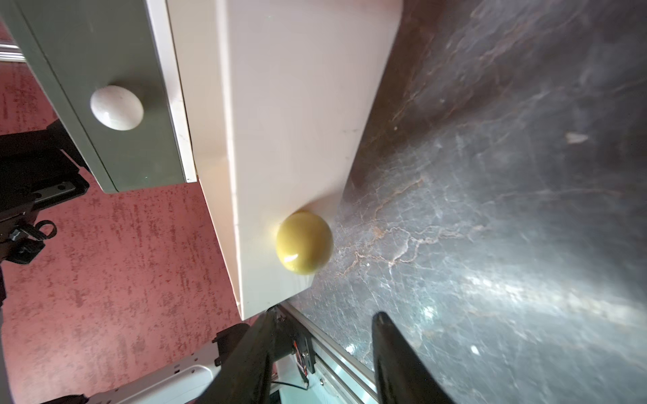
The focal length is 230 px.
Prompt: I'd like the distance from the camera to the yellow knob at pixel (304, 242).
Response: 102 millimeters, roughly.

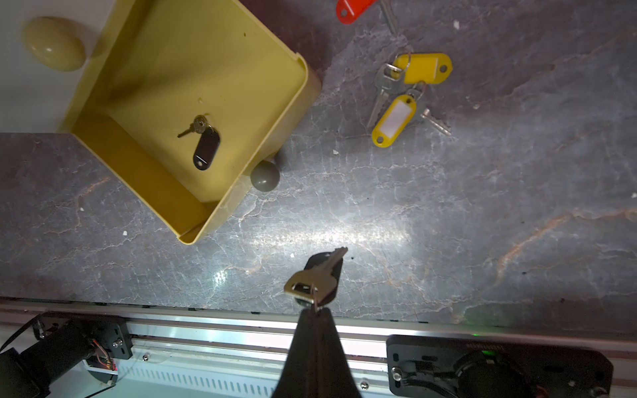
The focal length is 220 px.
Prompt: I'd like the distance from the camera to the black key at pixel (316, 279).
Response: 105 millimeters, roughly.

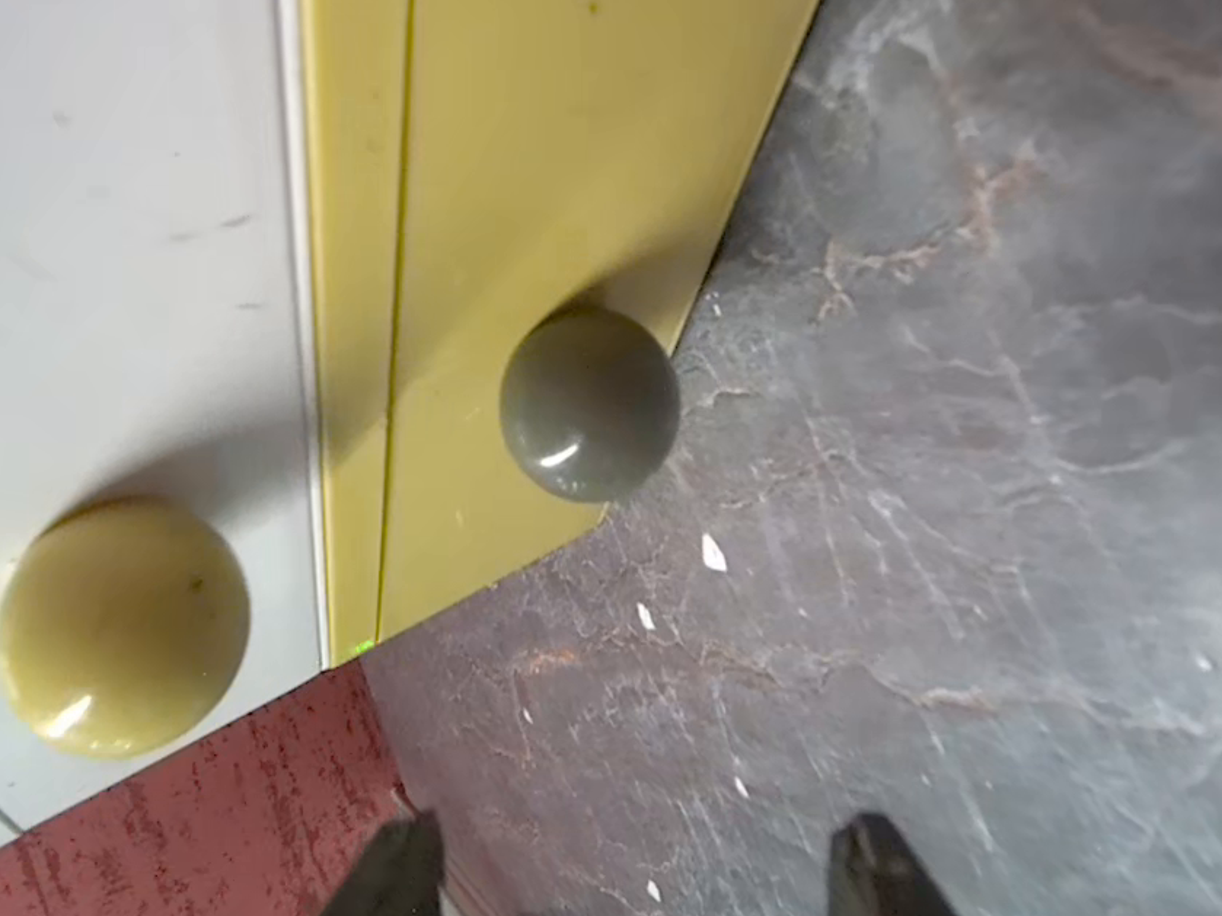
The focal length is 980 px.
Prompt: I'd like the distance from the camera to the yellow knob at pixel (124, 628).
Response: 112 millimeters, roughly.

